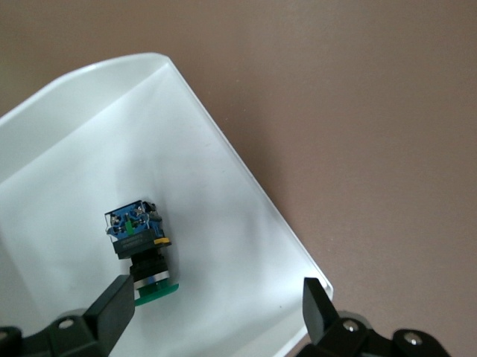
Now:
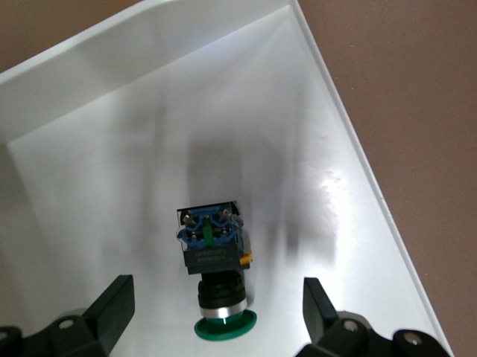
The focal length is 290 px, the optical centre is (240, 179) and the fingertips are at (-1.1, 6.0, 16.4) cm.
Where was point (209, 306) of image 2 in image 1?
[137, 278]
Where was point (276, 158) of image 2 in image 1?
[177, 167]
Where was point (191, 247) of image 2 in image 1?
[118, 238]
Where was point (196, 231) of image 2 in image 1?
[121, 227]
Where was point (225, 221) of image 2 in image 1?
[139, 214]
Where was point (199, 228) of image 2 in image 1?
[122, 224]
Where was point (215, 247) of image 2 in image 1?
[134, 234]
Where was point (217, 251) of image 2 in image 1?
[136, 237]
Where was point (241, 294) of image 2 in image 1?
[162, 267]
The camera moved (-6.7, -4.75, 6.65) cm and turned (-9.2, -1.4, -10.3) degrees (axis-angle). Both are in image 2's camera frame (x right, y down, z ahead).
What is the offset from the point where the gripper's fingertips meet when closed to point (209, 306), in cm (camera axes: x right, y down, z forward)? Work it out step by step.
In image 1: (137, 278)
Lens distortion: small
With the camera's turn undone = (137, 278) rotated by (9.2, 1.4, 10.3) degrees = (137, 210)
Parallax in y = 210 - 306 = -96 px
Pixels from centre = 210 - 179 = 31 px
Depth = (focal length * move down - pixels from centre * move ahead) / parallax = (290 * (-4.75) - 31 * 6.65) / (-96) = (-1377.5 - 206.15) / (-96) = -1583.65 / (-96) = 16.5 cm
Right of the camera = (x - centre x) * depth / focal length = (209 - 240) * 16.5 / 290 = -1.8 cm
Down from the camera = (y - centre y) * depth / focal length = (306 - 179) * 16.5 / 290 = 7.2 cm
From the fingertips = (right, down, depth) - fingertips = (-1.8, 7.2, 16.5) - (-1.1, 6.0, 16.4) = (-0.7, 1.2, 0.1) cm
Between the fingers? maybe
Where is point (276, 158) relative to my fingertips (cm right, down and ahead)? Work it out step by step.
In image 1: (177, 167)
Lens distortion: small
With the camera's turn undone = (177, 167) rotated by (9.2, 1.4, 10.3) degrees = (190, 109)
Parallax in x = 190 - 276 = -86 px
Pixels from centre = 190 - 240 = -50 px
Depth = (focal length * move right - pixels from centre * move ahead) / parallax = (290 * (-6.7) - (-50) * 6.65) / (-86) = (-1943 - (-332.5)) / (-86) = -1610.5 / (-86) = 18.7 cm
Right of the camera = (x - centre x) * depth / focal length = (276 - 240) * 18.7 / 290 = 2.3 cm
Down from the camera = (y - centre y) * depth / focal length = (158 - 179) * 18.7 / 290 = -1.4 cm
From the fingertips = (right, down, depth) - fingertips = (2.3, -1.4, 18.7) - (-1.1, 6.0, 16.4) = (3.4, -7.4, 2.3) cm
Between the fingers? no
